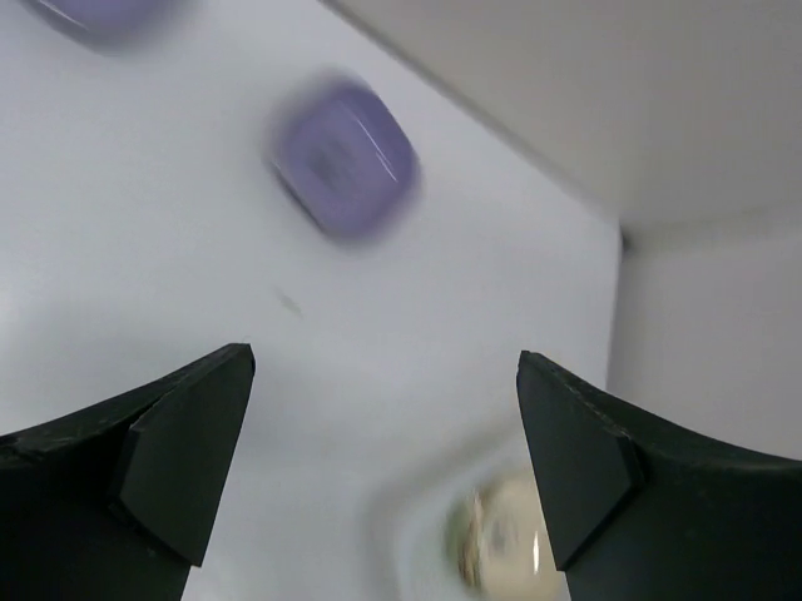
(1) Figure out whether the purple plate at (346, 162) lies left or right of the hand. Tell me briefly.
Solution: To grasp the purple plate at (346, 162), the jaws have to slide left.
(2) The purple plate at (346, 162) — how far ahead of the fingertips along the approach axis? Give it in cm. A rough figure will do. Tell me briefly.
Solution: The approach-axis offset between the TCP and the purple plate at (346, 162) is 35 centimeters.
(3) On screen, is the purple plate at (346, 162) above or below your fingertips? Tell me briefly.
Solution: The purple plate at (346, 162) appears above the fingertips in the photo.
